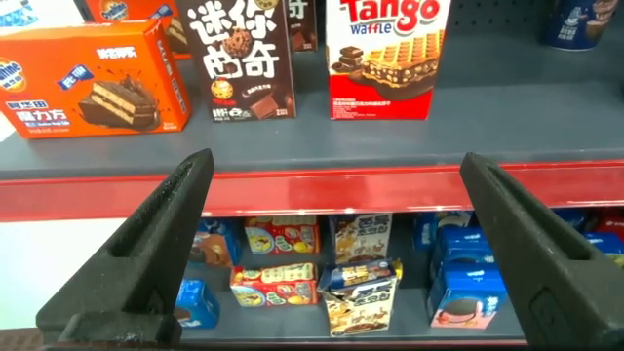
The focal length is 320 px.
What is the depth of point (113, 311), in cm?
6.5
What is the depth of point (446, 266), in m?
0.491
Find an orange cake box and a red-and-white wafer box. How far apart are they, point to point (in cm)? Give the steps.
Orange cake box: pixel (93, 78), depth ~ 27.4 cm
Red-and-white wafer box: pixel (385, 58), depth ~ 27.2 cm
Offset in the image plane ~ 25.5 cm
Depth offset = 27.4 - 27.2 = 0.2 cm
Distance = sqrt(offset in the image plane**2 + depth offset**2) = sqrt(25.5**2 + 0.2**2) = 25.5 cm
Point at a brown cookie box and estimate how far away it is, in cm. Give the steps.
Pixel: (240, 58)
Edge pixels: (195, 62), (290, 54)
Apparent size = sqrt((290 - 195)**2 + (62 - 54)**2) = 95 px
Actual size ~ 8.6 cm
Distance = focal length * actual size / apparent size = 320 * 8.6 / 95 = 29.0 cm
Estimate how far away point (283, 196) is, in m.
0.269
